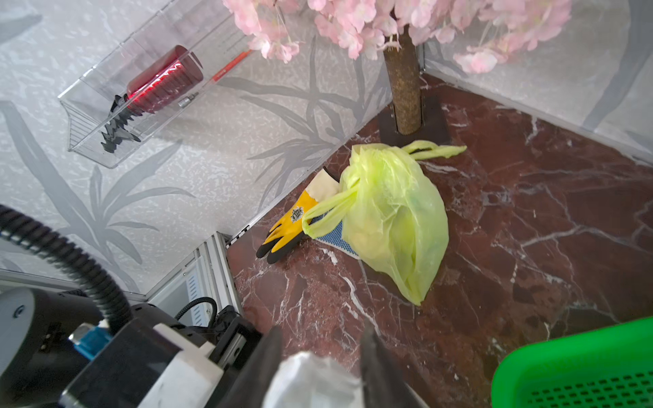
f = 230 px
Is the yellow-green bag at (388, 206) rightward of where the gripper currently is?
Yes
Shift the hand to face the green perforated basket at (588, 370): how much over and up or down? Give it in inches. Answer in a sentence.
The end effector points straight at the green perforated basket after shifting 12.6 inches to the right and 7.8 inches down.
Forward gap along the tool axis between gripper tips and the green perforated basket? Give it in inches. Answer in a sentence.
To be level with the green perforated basket, the gripper must still advance 4.0 inches.
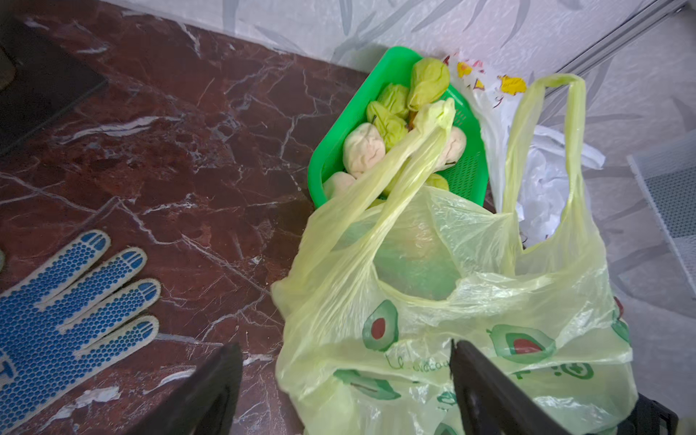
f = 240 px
Is the blue-dotted glove rightward of where the gripper currently is?
No
Forward gap along the tool axis between gripper tips and the blue-dotted glove? Give it in inches. Answer in a sentence.
To be level with the blue-dotted glove, the gripper must still advance 3.9 inches.
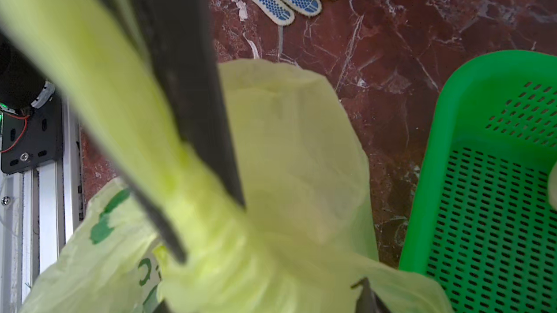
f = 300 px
Is the green perforated plastic basket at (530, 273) rightward of where the gripper currently is?
Yes
Forward gap along the tool axis between gripper tips and the green perforated plastic basket? Give it in inches. Answer in a sentence.
To be level with the green perforated plastic basket, the gripper must still advance 5.1 inches.
